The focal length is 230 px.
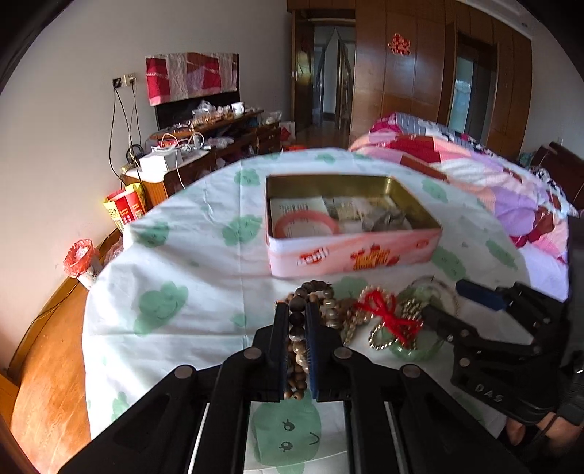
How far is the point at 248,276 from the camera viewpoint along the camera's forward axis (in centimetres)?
21.7

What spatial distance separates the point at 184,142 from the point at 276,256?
1.33m

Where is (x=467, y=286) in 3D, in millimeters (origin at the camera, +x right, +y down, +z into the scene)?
(159, 33, 160)

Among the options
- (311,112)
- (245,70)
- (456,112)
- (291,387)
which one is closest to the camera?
(291,387)

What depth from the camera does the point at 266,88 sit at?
207.3 cm

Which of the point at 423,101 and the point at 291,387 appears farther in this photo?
the point at 423,101

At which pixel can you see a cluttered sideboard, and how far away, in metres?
[204, 145], 1.214 metres

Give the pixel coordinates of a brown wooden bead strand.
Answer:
(296, 330)

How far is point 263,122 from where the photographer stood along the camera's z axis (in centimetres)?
172.0

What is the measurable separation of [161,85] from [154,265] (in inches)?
54.90

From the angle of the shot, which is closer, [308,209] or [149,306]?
[149,306]

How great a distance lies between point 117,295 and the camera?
17.4 centimetres

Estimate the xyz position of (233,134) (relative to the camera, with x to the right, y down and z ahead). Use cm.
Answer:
(-47.4, -90.8, 153.7)

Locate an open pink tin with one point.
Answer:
[350, 251]

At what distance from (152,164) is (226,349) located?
1.16 meters

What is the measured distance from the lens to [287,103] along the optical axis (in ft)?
8.69

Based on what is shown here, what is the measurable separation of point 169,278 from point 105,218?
1360 millimetres

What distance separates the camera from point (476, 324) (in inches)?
6.37

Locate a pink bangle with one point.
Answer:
[306,215]

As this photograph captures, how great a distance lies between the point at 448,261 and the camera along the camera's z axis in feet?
0.76

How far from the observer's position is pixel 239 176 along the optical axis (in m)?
0.38
